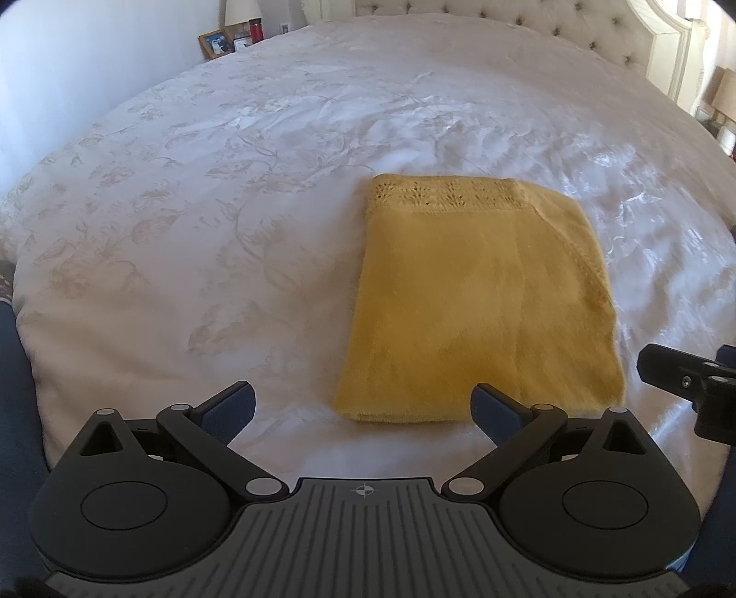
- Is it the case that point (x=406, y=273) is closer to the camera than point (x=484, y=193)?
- Yep
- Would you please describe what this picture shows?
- A black and grey gripper is held over a bed with a pale, shiny patterned cover, on which a folded mustard-yellow knitted item lies, with a tufted headboard and lamps in the background.
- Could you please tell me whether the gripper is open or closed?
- It is open.
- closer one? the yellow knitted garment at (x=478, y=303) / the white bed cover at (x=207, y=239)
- The yellow knitted garment
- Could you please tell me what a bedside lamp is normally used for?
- It is normally used to give light beside a bed.
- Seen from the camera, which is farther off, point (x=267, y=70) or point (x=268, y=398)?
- Point (x=267, y=70)
